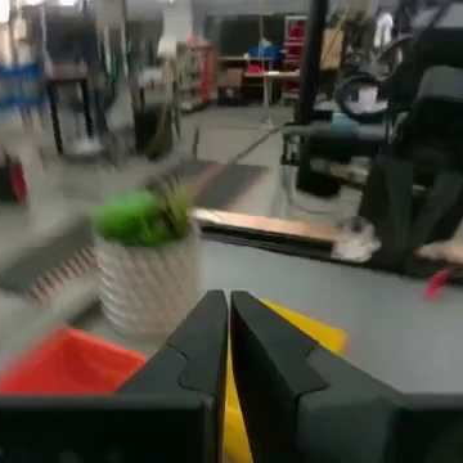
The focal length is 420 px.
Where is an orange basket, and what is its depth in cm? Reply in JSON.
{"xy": [76, 364], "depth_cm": 44.7}
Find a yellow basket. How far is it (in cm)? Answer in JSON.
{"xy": [233, 431], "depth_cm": 38.0}
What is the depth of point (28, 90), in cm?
455.9
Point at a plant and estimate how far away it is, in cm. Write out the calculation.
Position in the image: (142, 219)
Endpoints: (94, 224), (188, 214)
Size in pixels = sqrt((188 - 94)^2 + (224 - 214)^2) = 95 px
Real size: about 11.5 cm
Distance = focal length * real size / size in pixels = 420 * 11.5 / 95 = 50.8 cm
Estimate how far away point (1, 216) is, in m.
3.274
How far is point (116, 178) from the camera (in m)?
4.042
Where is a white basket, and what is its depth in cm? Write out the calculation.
Position in the image: (148, 277)
Endpoints: (100, 288), (198, 282)
Size in pixels = sqrt((198 - 100)^2 + (288 - 282)^2) = 98 px
Real size: about 12.4 cm
Distance = focal length * real size / size in pixels = 420 * 12.4 / 98 = 53.1 cm
